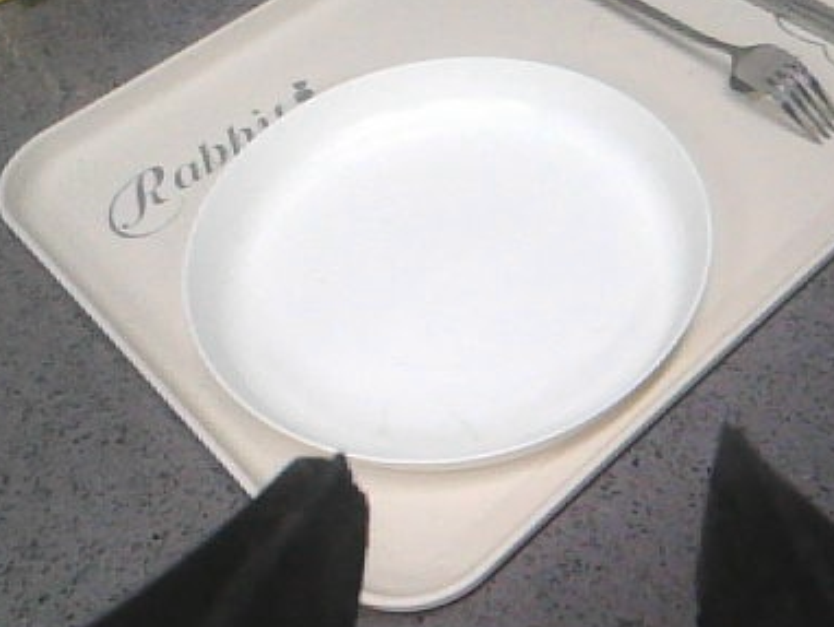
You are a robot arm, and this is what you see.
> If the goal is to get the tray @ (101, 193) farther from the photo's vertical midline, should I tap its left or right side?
Right.
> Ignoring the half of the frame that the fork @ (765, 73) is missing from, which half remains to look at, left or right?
Right.
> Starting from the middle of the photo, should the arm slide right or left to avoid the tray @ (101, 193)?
Right.
